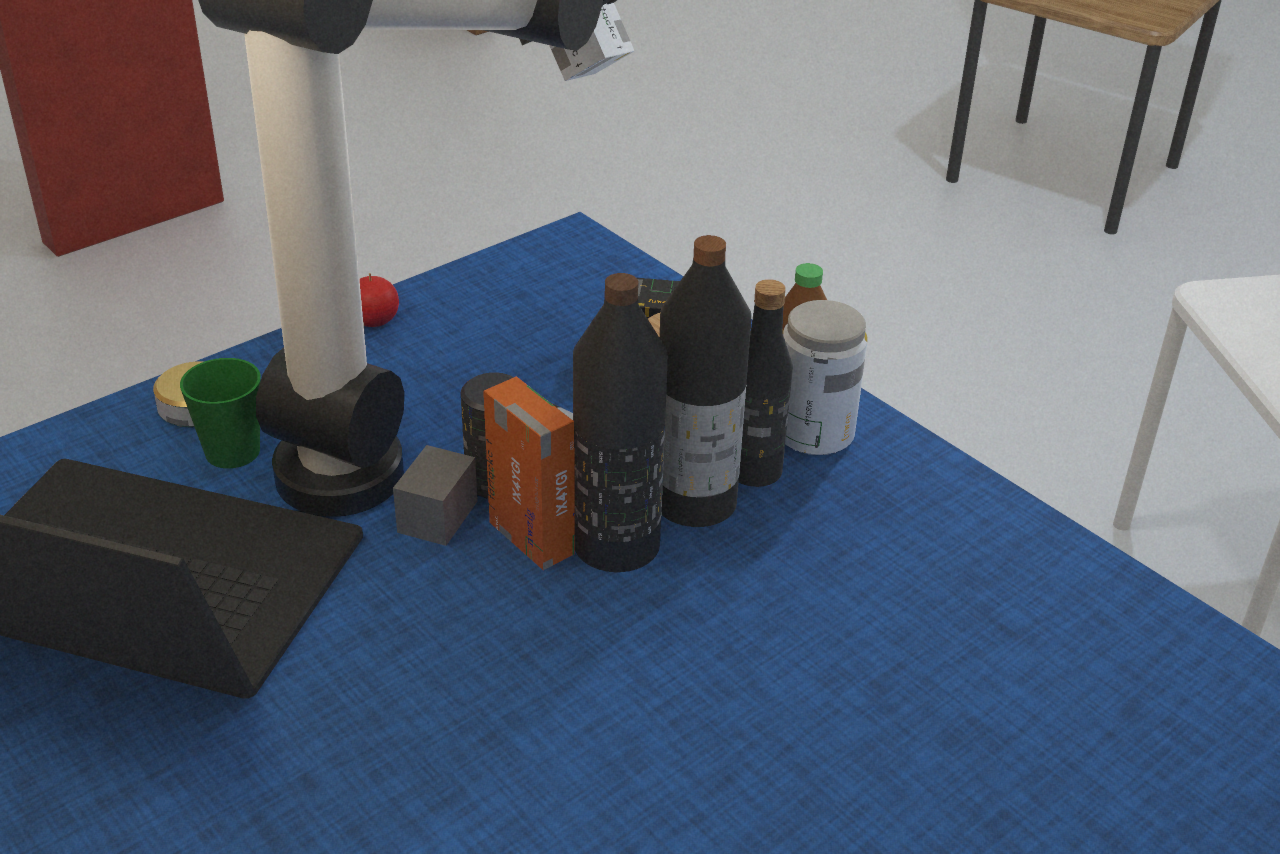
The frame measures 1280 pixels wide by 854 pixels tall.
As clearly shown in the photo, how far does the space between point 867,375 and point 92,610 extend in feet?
5.99

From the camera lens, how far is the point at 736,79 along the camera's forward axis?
12.878ft

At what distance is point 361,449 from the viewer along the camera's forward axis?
1550 mm

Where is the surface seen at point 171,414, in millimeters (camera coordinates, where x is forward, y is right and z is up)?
(1690, -513, 14)

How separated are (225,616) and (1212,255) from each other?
2.49 meters

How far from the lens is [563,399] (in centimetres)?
175.9

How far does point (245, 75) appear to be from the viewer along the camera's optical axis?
12.721 ft

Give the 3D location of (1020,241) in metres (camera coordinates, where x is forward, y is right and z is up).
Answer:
(3.308, 0.816, 0.398)

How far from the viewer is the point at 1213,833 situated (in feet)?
4.24

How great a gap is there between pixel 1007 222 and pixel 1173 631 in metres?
2.02

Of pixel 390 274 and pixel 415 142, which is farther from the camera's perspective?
pixel 415 142

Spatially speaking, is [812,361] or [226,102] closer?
[812,361]

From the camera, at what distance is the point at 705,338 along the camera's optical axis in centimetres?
144.7

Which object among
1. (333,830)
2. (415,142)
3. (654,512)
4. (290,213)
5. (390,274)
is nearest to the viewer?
(333,830)

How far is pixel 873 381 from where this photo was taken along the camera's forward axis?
288.3cm

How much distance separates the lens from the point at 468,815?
4.230ft

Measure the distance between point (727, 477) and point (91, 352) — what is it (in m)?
1.75

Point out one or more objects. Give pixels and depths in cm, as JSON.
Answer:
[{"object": "box", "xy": [530, 471], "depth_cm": 147.0}, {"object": "bottle", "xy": [766, 389], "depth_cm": 156.5}]
